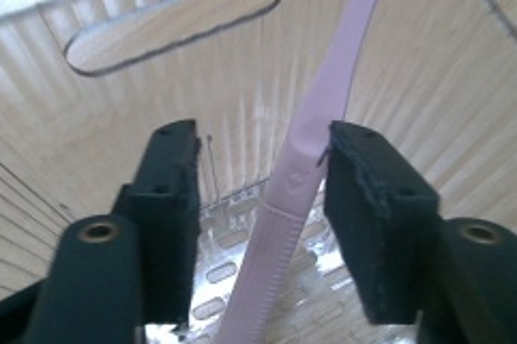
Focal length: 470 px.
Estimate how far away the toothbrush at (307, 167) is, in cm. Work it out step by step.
True size: about 1.1 cm
Opposite edges: (279, 157), (323, 173)
Apparent size = sqrt((323 - 279)^2 + (173 - 157)^2) = 47 px
Depth = focal length * true size / apparent size = 470 * 1.1 / 47 = 11.0 cm
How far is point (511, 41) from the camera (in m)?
0.229
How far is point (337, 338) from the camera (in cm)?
16.9
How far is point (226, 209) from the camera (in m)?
0.192
